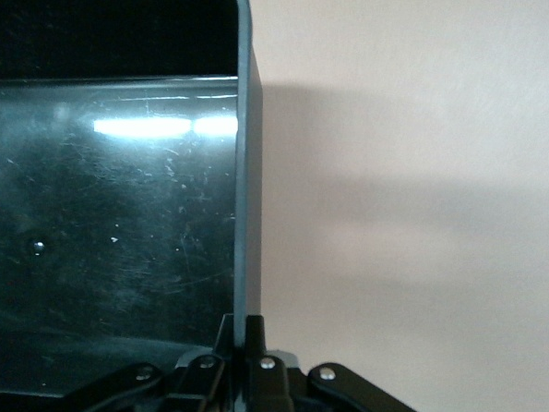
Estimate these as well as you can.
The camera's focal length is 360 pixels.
Point (469,62) has a depth from the camera of 22.6 cm.
The depth at point (411,272) is 26.0 cm.
Of point (216,376) and point (126,286), the more distant from the viewpoint is point (126,286).
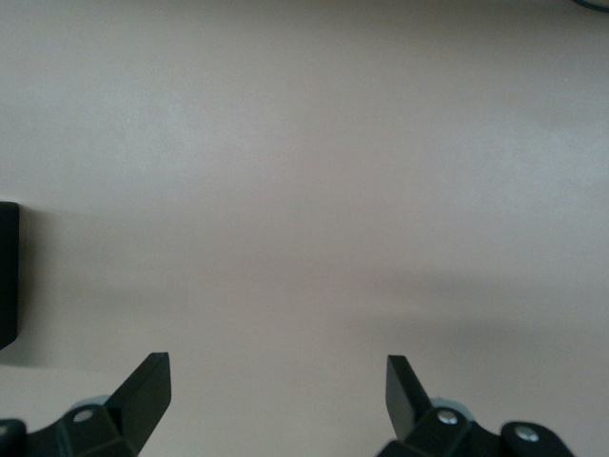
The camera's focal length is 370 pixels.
Point (282,221) has a depth from the camera of 54.7 cm.
The depth at point (93,89) is 53.3 cm.
